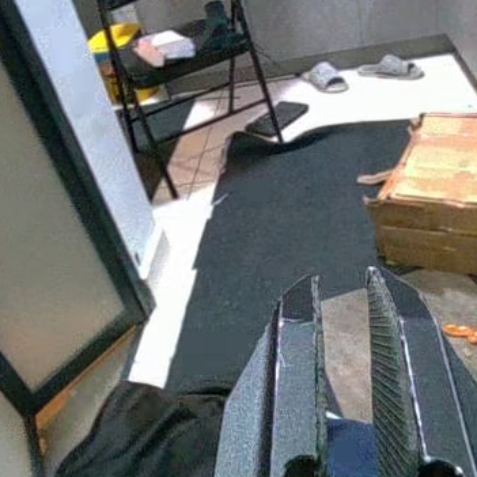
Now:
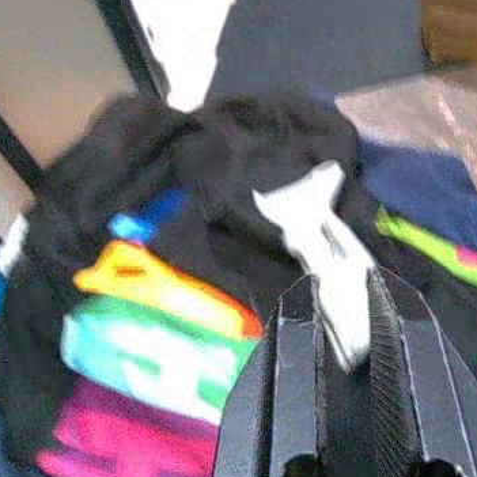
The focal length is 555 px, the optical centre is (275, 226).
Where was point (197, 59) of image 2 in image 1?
[178, 271]
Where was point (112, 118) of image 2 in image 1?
[117, 405]
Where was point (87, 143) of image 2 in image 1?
[97, 431]
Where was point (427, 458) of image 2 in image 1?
on the gripper
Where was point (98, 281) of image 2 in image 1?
out of view
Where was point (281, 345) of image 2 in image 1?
on the gripper
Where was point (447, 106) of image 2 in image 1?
hidden
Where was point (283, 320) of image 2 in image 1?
on the gripper
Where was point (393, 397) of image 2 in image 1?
on the gripper
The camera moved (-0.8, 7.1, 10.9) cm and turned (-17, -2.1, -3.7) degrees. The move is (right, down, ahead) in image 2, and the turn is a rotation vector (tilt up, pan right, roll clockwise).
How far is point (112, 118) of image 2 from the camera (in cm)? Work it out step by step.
Same point in image 1: (117, 405)
Lens distortion: small
Without the rotation = (117, 405) rotated by (17, 2.1, 3.7) degrees = (140, 225)
Disparity in y = 225 - 118 = 107 px
Pixels from centre = 225 - 226 = -1 px
Depth = (focal length * move down - pixels from centre * move ahead) / disparity = (555 * 7.1 - (-1) * 10.9) / 107 = (3940.5 - (-10.9)) / 107 = 3951.4 / 107 = 36.9 cm
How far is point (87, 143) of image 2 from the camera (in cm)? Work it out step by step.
Same point in image 1: (97, 431)
Lens distortion: small
Without the rotation = (97, 431) rotated by (17, 2.1, 3.7) degrees = (122, 246)
Disparity in y = 246 - 143 = 103 px
Pixels from centre = 246 - 226 = 20 px
Depth = (focal length * move down - pixels from centre * move ahead) / disparity = (555 * 7.1 - 20 * 10.9) / 103 = (3940.5 - 218) / 103 = 3722.5 / 103 = 36.1 cm
